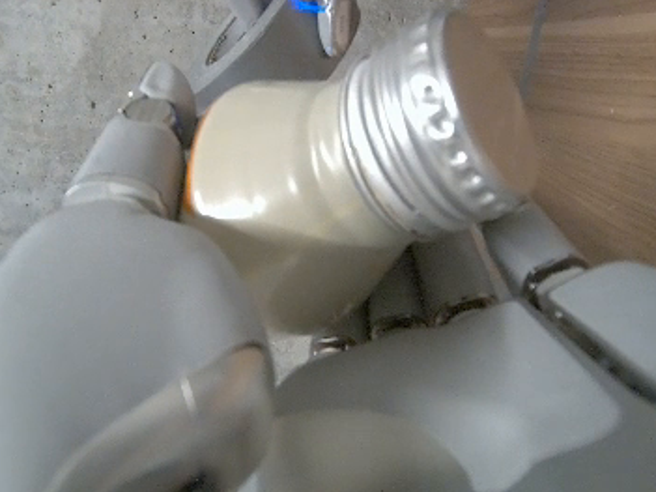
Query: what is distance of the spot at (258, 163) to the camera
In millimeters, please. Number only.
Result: 85
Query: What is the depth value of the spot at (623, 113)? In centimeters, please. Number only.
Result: 32.7
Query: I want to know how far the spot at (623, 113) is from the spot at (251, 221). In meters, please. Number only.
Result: 0.351
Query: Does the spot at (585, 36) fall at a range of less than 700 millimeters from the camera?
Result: yes
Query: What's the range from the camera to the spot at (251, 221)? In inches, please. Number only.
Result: 3.4
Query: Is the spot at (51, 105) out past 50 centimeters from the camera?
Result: yes
